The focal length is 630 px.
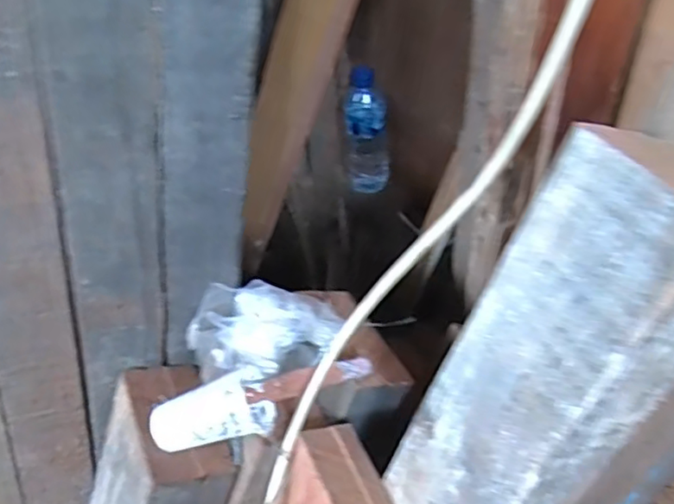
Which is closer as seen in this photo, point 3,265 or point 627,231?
point 627,231

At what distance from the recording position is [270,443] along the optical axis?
57.0 centimetres

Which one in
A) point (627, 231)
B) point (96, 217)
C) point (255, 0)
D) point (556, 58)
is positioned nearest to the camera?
point (627, 231)

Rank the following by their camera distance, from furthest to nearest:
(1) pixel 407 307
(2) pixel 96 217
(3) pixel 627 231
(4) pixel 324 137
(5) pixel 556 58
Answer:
1. (4) pixel 324 137
2. (1) pixel 407 307
3. (2) pixel 96 217
4. (5) pixel 556 58
5. (3) pixel 627 231

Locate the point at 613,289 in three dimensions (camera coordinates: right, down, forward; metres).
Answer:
(0.154, 0.021, 0.350)

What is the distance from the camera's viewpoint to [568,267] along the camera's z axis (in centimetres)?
38.0

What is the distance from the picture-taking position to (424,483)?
19.48 inches

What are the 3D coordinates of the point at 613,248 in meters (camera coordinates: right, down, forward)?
(0.155, -0.002, 0.353)

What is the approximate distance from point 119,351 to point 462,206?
0.379m

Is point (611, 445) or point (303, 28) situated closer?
point (611, 445)

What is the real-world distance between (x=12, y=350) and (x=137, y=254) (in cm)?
17.4

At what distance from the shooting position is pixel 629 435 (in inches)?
16.13

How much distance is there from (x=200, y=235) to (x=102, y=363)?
0.182 m

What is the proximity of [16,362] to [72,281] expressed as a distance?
0.125 metres

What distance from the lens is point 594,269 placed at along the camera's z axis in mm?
363

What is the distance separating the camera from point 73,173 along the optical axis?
0.503 meters

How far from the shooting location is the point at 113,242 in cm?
55.6

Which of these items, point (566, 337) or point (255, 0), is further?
point (255, 0)

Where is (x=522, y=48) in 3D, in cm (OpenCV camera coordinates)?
(15.6, -17.1, 53.0)

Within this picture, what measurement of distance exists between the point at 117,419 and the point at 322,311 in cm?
24.3

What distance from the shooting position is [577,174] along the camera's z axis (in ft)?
1.229

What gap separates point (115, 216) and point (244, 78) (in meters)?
0.162

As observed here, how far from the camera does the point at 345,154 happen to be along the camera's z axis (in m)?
1.097
